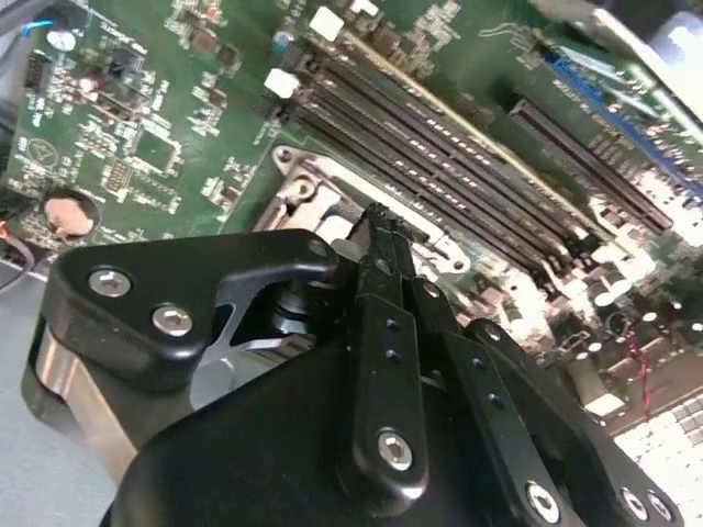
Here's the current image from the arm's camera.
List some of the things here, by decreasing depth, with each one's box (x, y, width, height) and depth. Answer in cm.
red wire: [628, 332, 23, 90]; 21.6 cm
green circuit board: [2, 0, 649, 254]; 18.0 cm
black RAM slot: [314, 78, 246, 181]; 17.6 cm
black RAM slot: [310, 94, 246, 167]; 17.4 cm
black RAM slot: [510, 99, 163, 135]; 17.0 cm
black RAM slot: [295, 108, 245, 165]; 16.6 cm
black RAM slot: [322, 61, 251, 183]; 15.8 cm

